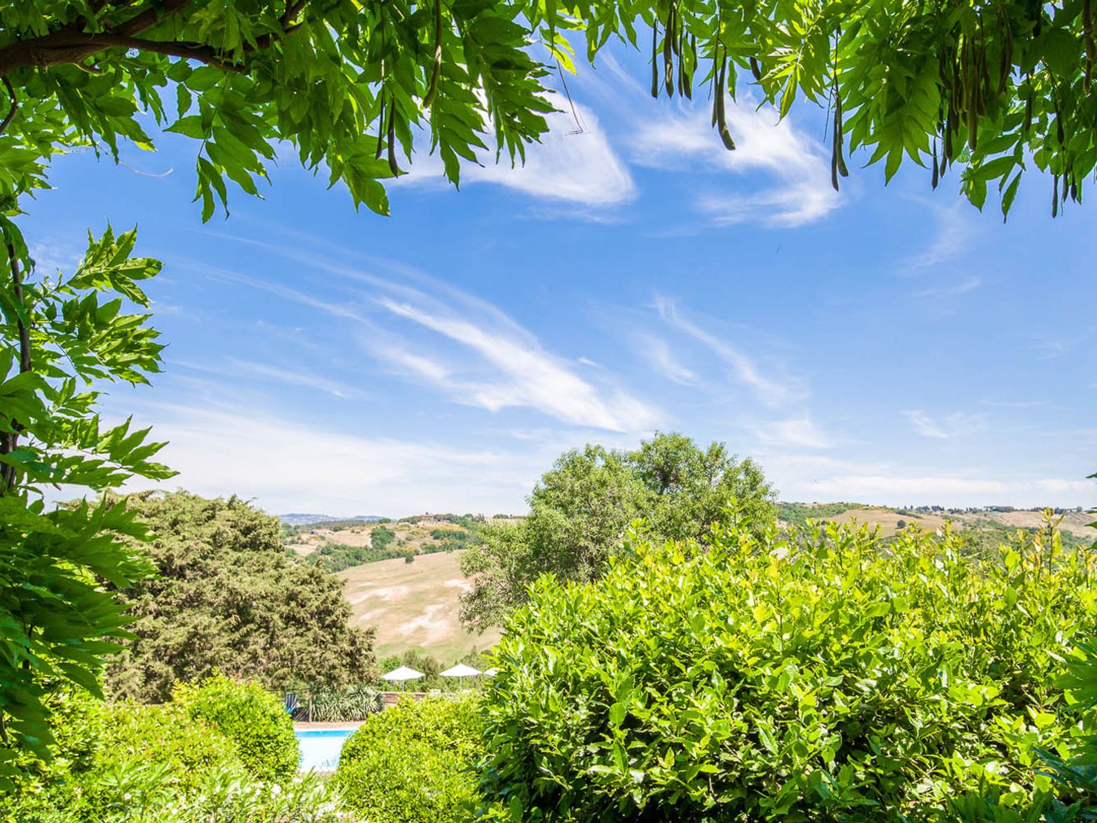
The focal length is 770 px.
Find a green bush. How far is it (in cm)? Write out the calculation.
Position in the image: (788, 689)
Edges: (486, 721), (1095, 631)
Size in the image = sqrt((1095 - 486)**2 + (721 - 631)**2) = 616 px
Actual size ~ 260.0 cm
Distance from the camera = focal length * actual size / size in the image = 770 * 260.0 / 616 = 325.0 cm
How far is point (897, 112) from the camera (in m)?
2.383
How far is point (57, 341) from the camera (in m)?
2.716
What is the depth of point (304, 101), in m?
2.284
